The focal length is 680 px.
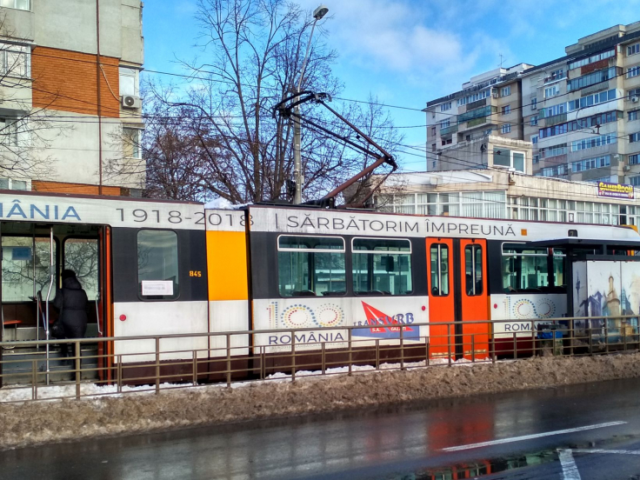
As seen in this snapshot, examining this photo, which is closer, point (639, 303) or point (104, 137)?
point (639, 303)

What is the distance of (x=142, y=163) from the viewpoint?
25955 mm

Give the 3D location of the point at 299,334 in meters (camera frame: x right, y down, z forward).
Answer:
(-0.38, 1.76, 12.71)

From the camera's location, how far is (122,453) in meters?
7.88

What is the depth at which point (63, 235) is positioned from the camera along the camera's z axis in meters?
12.6

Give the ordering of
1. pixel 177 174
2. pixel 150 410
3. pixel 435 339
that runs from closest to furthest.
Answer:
1. pixel 150 410
2. pixel 435 339
3. pixel 177 174

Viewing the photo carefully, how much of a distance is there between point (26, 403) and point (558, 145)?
6717cm

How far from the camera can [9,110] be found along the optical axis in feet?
81.8

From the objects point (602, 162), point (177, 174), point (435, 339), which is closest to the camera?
point (435, 339)

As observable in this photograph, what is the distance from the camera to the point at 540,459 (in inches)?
296

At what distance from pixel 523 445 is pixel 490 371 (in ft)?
14.6

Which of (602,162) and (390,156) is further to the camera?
(602,162)

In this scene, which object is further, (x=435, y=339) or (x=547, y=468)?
(x=435, y=339)

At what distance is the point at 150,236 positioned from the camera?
37.8ft

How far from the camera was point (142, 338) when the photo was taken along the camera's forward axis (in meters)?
9.77

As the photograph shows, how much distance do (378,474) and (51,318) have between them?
8.43m

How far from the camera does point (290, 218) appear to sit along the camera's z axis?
1281cm

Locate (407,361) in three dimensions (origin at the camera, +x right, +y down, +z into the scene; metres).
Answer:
(1.87, 2.60, 14.57)

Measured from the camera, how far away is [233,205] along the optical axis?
12.6 meters

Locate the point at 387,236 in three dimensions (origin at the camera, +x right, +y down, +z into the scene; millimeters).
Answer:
(1386, -62, 14004)

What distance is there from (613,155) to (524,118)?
14.5 metres

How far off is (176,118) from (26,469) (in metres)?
17.5

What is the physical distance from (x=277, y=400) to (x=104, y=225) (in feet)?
13.2
